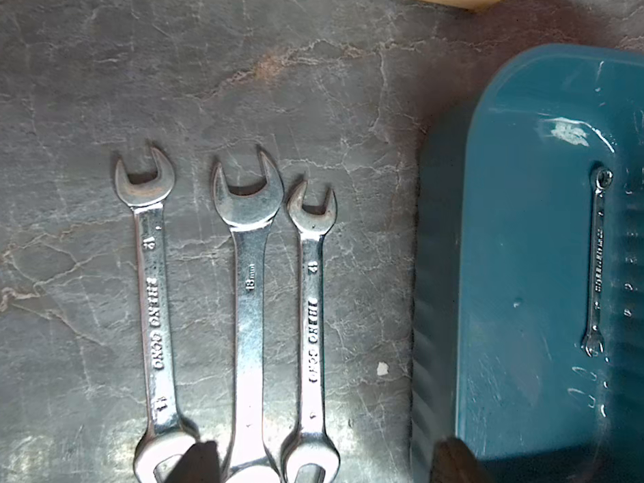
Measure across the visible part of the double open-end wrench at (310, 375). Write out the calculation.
Real size ≈ 12.1 cm
Opposite edges: (310, 213), (310, 464)
Size in the image = 464 - 213 = 251 px
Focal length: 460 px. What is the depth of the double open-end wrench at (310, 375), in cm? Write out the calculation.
Depth = focal length × real size / size in the image = 460 × 12.1 / 251 = 22.2 cm
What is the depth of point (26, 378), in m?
0.203
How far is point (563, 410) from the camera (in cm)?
28.6
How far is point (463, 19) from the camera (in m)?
0.262
